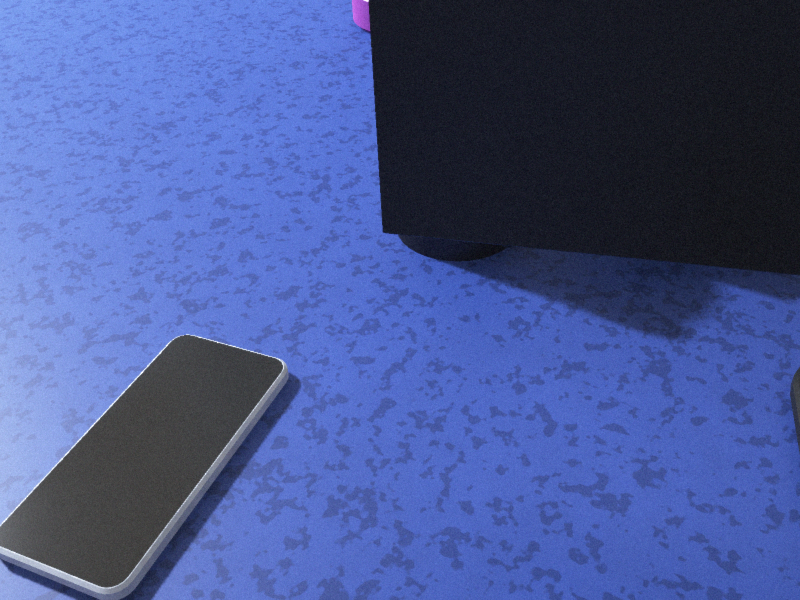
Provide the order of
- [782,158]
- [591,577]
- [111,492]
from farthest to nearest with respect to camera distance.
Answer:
[111,492] → [591,577] → [782,158]

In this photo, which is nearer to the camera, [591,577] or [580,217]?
[580,217]

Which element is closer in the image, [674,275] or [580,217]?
[580,217]

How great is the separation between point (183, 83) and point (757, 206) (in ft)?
1.806

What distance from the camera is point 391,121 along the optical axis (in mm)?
297

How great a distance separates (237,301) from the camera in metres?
0.488

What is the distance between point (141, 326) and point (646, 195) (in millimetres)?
295

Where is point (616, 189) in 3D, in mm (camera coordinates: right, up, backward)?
(74, 38, -294)

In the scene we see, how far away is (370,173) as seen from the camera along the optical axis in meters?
0.594

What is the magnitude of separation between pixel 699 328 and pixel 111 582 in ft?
1.026

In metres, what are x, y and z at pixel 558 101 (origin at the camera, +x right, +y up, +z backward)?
(0.052, 0.065, -0.279)

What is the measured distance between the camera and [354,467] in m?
0.390

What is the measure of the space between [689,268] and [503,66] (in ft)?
0.868

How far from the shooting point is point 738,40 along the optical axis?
254 mm

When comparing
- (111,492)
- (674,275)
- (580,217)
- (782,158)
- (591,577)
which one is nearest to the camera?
(782,158)

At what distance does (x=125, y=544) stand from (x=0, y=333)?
0.182 metres

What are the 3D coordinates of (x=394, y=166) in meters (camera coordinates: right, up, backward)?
(-0.002, 0.048, -0.309)

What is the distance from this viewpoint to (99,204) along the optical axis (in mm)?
576

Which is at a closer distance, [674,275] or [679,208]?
[679,208]

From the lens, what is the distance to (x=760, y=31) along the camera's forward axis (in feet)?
0.823

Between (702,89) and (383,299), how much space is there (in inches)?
9.88

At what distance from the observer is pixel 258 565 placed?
35.2 cm

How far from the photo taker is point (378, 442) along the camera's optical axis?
0.402 m
